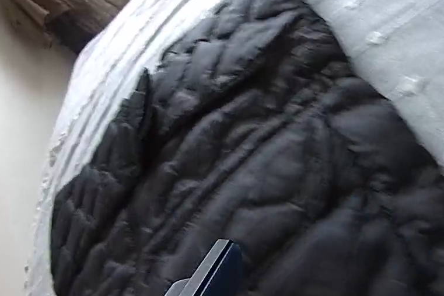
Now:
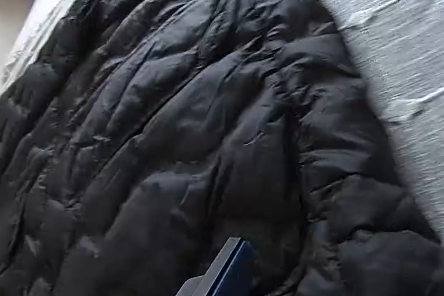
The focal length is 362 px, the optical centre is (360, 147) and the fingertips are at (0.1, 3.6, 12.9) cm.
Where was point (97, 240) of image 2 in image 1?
out of view
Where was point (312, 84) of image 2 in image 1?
[438, 252]
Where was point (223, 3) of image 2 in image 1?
[316, 148]
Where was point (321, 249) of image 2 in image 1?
out of view
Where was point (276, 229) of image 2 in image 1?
out of view
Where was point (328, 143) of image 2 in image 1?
out of view
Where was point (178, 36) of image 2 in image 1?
[273, 185]
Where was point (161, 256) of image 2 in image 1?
out of view
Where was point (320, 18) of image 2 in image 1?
[422, 163]
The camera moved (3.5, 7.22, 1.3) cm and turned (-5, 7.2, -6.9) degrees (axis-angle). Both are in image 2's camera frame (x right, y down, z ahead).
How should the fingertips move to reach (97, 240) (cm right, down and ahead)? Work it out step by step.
In image 1: out of view, so can't triangulate
Depth by eye ~ 18.5 cm
Right of the camera ~ -17.3 cm
Down from the camera ~ 6.1 cm
From the fingertips = (right, down, depth) - fingertips = (-17.3, 6.1, 18.5) - (0.1, 3.6, 12.9) = (-17.4, 2.5, 5.6) cm
Is that point where the fingertips would close? no
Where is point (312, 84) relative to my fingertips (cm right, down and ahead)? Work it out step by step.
In image 1: (438, 252)
Lens distortion: small
With the camera's turn undone = (438, 252) rotated by (5, -7.2, 6.9) degrees = (380, 223)
Shift in y = 223 - 84 = 139 px
Pixels from centre = 223 - 147 = 76 px
Depth = (focal length * move down - pixels from centre * move ahead) / shift = (362 * 7.22 - 76 * 1.3) / 139 = (2613.64 - 98.8) / 139 = 2514.84 / 139 = 18.1 cm
Right of the camera = (x - centre x) * depth / focal length = (312 - 360) * 18.1 / 362 = -2.4 cm
Down from the camera = (y - centre y) * depth / focal length = (84 - 147) * 18.1 / 362 = -3.2 cm
From the fingertips = (right, down, depth) - fingertips = (-2.4, -3.2, 18.1) - (0.1, 3.6, 12.9) = (-2.5, -6.8, 5.2) cm
Is that point where the fingertips would close? no
